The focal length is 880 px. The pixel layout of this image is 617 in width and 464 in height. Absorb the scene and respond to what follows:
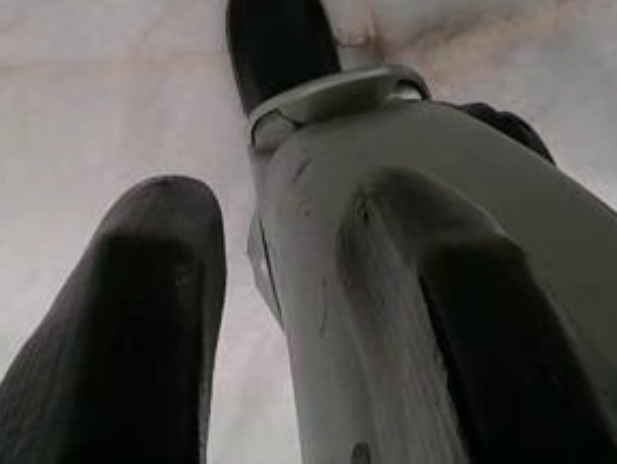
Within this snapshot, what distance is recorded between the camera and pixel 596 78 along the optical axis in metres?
0.64

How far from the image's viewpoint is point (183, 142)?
2.097 feet

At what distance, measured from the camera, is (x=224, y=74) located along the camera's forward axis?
2.059ft

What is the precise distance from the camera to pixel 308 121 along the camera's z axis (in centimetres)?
26.3

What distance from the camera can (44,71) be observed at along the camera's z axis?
61.9 cm

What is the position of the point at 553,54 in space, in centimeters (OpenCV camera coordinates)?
(17.4, -12.8, 63.8)

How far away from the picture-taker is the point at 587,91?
2.120 ft

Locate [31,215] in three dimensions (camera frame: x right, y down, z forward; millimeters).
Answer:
(-211, -11, 648)

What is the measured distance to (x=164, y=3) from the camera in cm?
61.1

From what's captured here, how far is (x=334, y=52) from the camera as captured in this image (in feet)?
2.02

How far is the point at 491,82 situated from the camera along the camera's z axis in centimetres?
64.0
